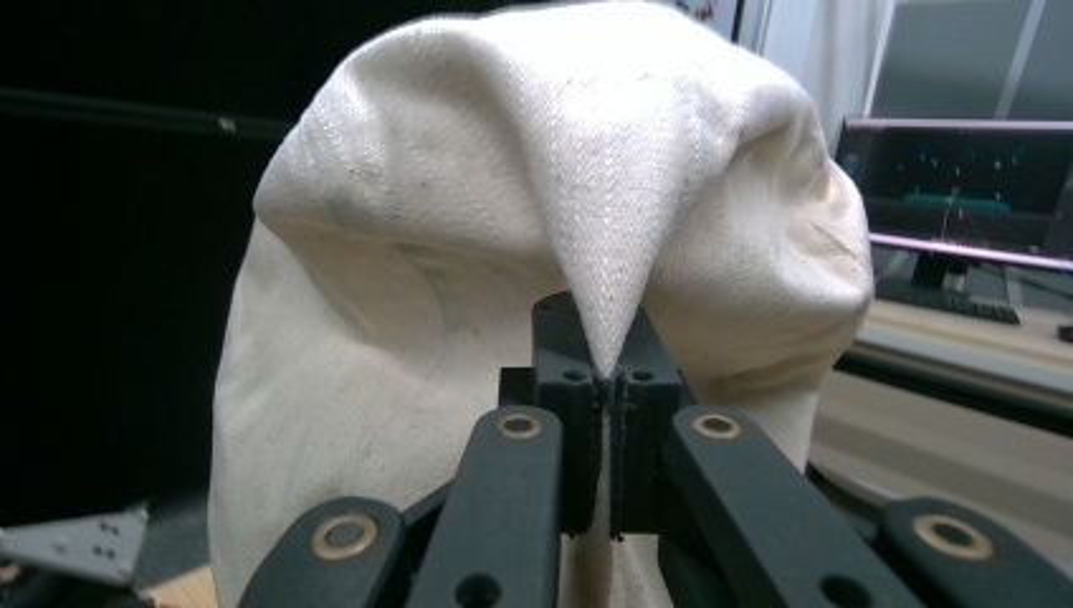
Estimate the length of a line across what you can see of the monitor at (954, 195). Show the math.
Physical span ≈ 45.1 cm
Edges: (954, 120), (954, 272)
Span in the image = 272 - 120 = 152 px
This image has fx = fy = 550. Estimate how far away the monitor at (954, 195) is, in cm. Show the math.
Depth = focal length × physical span / span in the image = 550 × 45.1 / 152 = 163.2 cm
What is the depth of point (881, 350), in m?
1.207
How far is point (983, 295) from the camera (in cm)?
166.1
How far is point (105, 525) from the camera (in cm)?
35.8
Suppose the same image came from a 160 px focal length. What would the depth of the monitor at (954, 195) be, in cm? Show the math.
Depth = focal length × physical span / span in the image = 160 × 45.1 / 152 = 47.5 cm
